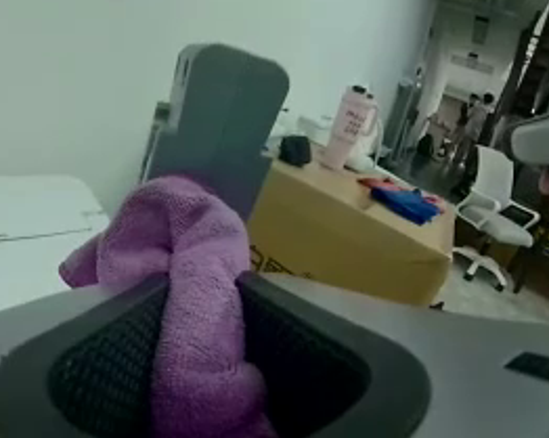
Q: From the viewpoint of this shot, is the spot at pixel <112, 15> under 90 cm away?
A: yes
Q: The spot at pixel <198, 336> is how far from the spot at pixel <252, 17> in centimetres? Digits only.
A: 109.8
Q: how far away is the spot at pixel <252, 17> from the camera in this shot
Report lengths in centimetres. Digits only.
A: 93.3
Q: Along the camera's viewing axis, how much farther is the spot at pixel <384, 70> than the spot at pixel <198, 336> in centimetres? Digits only.
A: 232.3
Q: How much larger is the depth of the spot at pixel <348, 147> than that of the spot at pixel <49, 260> in centimetres? Digits only.
A: 56.0
Q: Estimate the camera's range to the spot at pixel <212, 286>. Report lengths in centimetres. Digits only.
A: 10.4
